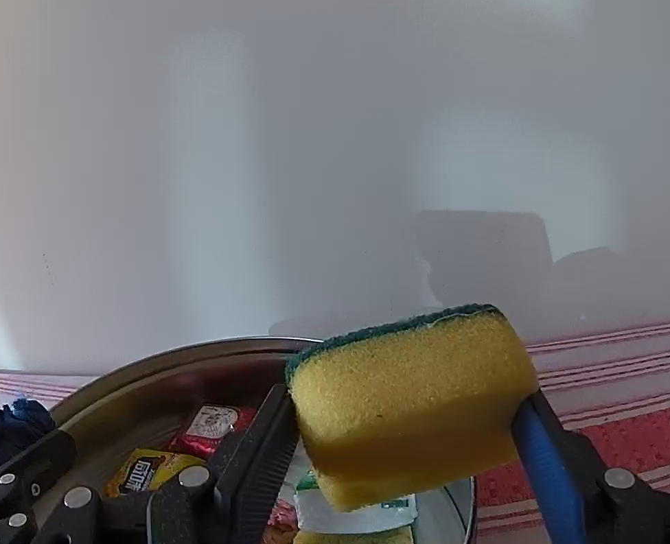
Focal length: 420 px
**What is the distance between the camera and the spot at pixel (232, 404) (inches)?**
10.2 in

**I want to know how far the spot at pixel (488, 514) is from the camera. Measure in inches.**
6.9 in

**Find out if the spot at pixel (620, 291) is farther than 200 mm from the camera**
yes

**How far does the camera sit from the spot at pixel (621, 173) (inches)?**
9.3 in

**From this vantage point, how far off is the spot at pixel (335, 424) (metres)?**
0.107 m

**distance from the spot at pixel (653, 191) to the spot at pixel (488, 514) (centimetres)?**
24.0 cm

